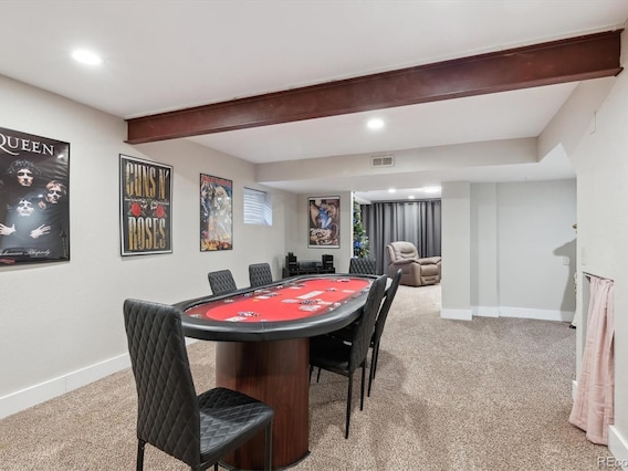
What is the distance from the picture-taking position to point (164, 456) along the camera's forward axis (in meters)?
2.01

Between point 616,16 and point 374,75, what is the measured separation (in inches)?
51.8

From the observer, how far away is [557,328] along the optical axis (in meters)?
4.69

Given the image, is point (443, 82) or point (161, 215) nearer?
point (443, 82)

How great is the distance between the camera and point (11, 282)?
256 cm

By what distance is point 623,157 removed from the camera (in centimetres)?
189

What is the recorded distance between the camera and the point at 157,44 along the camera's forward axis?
208cm

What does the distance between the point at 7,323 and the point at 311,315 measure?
89.0 inches

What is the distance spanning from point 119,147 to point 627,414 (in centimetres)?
431

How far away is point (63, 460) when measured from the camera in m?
1.99

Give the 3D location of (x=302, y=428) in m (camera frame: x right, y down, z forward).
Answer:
(-0.07, 1.11, 2.00)

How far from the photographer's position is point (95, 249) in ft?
10.3

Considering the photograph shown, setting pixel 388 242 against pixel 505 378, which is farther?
pixel 388 242

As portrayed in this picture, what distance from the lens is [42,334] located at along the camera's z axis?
9.01 ft

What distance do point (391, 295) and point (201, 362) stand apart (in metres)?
2.03

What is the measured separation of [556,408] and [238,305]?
248cm

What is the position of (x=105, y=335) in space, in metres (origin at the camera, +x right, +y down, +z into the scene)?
(-1.96, 0.94, 3.25)

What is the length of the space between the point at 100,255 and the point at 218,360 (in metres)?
1.88

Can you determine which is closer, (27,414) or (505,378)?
(27,414)

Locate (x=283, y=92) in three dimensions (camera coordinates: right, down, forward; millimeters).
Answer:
(-241, -1131, 2729)

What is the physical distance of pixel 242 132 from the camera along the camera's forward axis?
12.6 ft

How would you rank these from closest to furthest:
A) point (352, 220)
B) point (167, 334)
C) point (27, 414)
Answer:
1. point (167, 334)
2. point (27, 414)
3. point (352, 220)

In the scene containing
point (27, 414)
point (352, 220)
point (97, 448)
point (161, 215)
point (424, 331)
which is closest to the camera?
point (97, 448)
